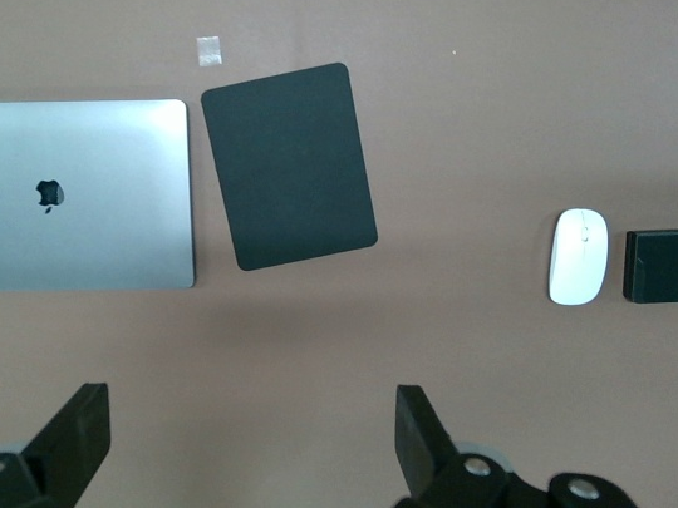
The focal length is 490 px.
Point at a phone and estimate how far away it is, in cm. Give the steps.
Location: (656, 265)
Edge pixels: (652, 231), (652, 302)
Apparent span = 302 - 231 = 71 px
Physical span ≈ 8.5 cm
Depth = focal length * physical span / apparent span = 490 * 8.5 / 71 = 58.7 cm
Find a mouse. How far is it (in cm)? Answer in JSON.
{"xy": [578, 259], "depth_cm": 54.2}
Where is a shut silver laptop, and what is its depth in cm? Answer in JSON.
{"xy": [55, 195], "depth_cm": 53.5}
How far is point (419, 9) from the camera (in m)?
0.518
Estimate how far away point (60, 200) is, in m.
0.536
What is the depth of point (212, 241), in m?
0.555
